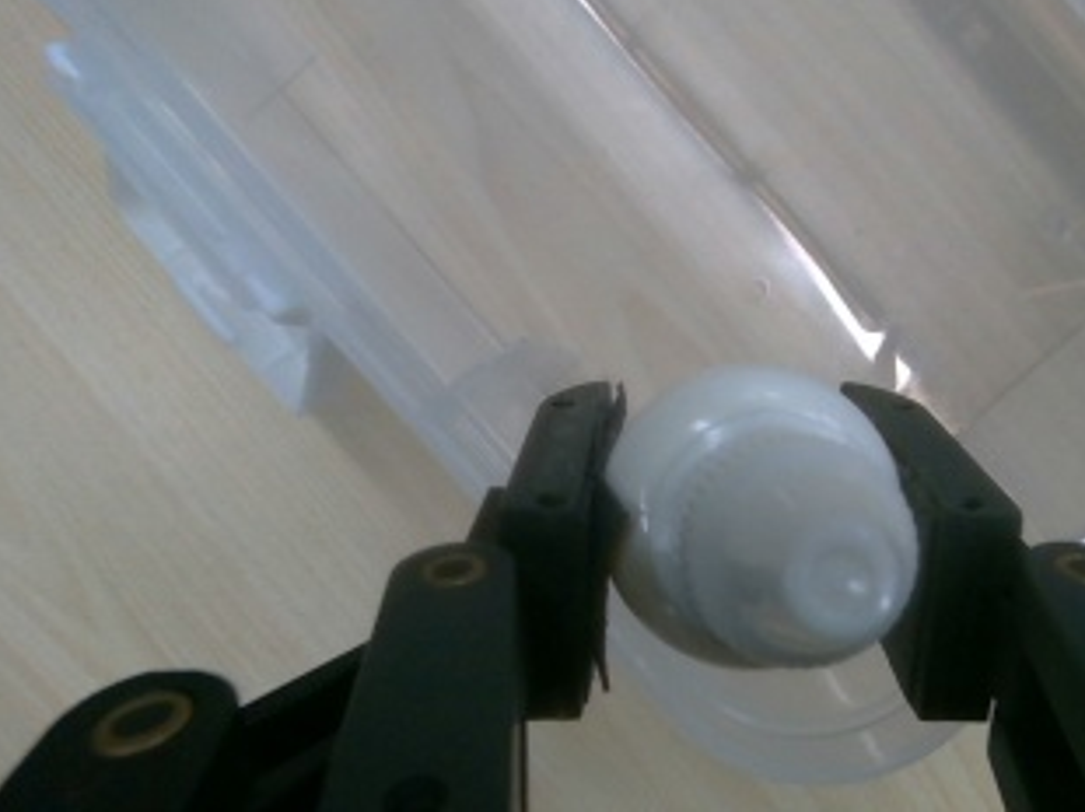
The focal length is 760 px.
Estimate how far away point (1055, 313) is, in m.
0.228
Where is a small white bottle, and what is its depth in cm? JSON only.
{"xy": [764, 516], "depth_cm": 7.1}
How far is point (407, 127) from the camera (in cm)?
22.9
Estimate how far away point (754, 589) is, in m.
0.070
